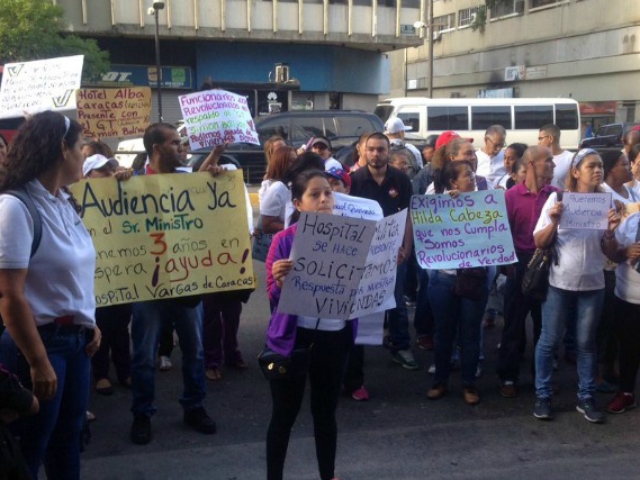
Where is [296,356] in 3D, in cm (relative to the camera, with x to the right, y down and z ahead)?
(-11, 54, 322)

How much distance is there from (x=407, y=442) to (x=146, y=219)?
205cm

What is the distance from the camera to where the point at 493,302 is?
20.1 feet

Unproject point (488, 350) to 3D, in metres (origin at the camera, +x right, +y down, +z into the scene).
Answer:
(1.45, 0.95, 6.01)

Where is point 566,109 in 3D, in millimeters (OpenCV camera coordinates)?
(9265, -4907, 26258)

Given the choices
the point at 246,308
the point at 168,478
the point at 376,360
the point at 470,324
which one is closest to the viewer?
the point at 168,478

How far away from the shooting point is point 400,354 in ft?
18.3

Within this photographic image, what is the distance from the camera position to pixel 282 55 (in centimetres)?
3306

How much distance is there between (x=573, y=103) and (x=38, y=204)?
1041 inches

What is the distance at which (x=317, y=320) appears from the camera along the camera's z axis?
10.7ft

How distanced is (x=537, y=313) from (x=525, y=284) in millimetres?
694

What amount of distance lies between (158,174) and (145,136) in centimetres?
38

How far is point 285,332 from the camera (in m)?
3.24

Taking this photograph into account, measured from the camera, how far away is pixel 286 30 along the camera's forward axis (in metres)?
31.7

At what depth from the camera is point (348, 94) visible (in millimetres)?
35030

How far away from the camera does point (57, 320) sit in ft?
9.06

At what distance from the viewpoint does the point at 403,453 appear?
4.11 m

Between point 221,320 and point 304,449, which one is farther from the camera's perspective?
point 221,320

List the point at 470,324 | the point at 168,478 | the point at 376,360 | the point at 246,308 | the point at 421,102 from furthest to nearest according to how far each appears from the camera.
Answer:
the point at 421,102
the point at 246,308
the point at 376,360
the point at 470,324
the point at 168,478

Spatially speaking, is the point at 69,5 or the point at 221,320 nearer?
the point at 221,320

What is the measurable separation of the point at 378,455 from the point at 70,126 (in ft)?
8.30

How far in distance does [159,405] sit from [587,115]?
3819 centimetres

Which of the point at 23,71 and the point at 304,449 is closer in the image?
the point at 304,449
